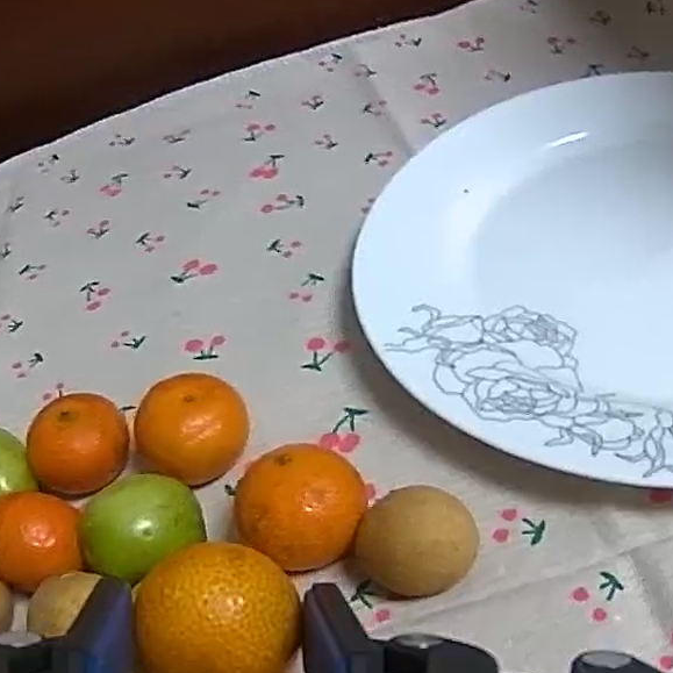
Please determine how far apart the white plate located at (x=653, y=280) and the round tan fruit located at (x=414, y=542) are. Answer in inches. Just the number. 4.8
is the round tan fruit located at (x=414, y=542) thinner than 0.5 in across No.
Need the closer of the round tan fruit located at (x=414, y=542) and the white plate located at (x=653, y=280) to the camera. round tan fruit
